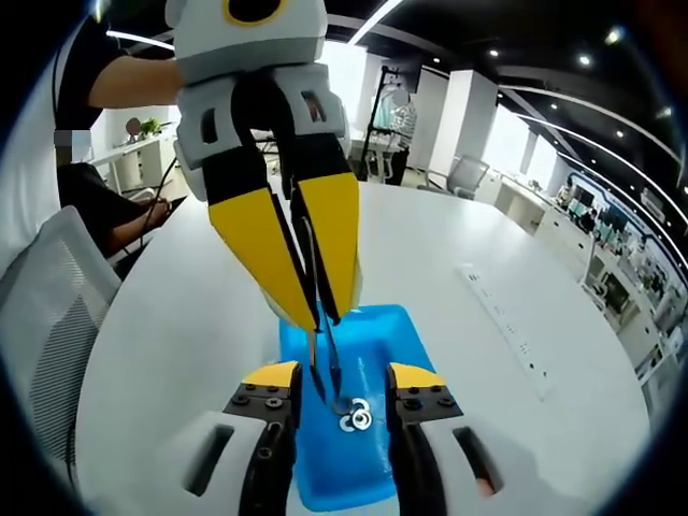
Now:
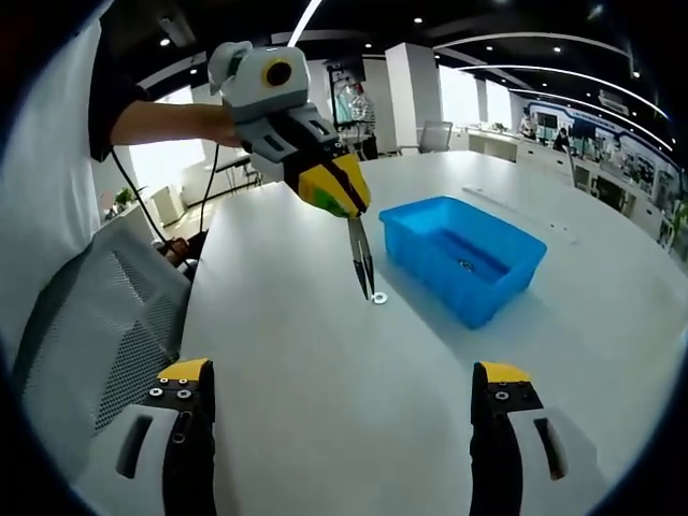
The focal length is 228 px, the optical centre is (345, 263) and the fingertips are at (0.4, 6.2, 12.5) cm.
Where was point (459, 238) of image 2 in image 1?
[392, 363]
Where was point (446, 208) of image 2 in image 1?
[393, 321]
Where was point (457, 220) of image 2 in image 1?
[396, 339]
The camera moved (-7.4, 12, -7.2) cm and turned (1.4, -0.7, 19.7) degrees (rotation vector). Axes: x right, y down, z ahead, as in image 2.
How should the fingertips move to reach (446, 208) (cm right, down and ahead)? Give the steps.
Same point in image 1: (393, 321)
Lens distortion: too large to triangulate
Estimated depth ≈ 29.3 cm
Right of the camera ≈ 14.3 cm
Down from the camera ≈ -7.8 cm
Offset = (right, down, depth) − fingertips = (14.3, -7.8, 29.3) − (0.4, 6.2, 12.5) = (13.9, -14.0, 16.8) cm
Between the fingers? no
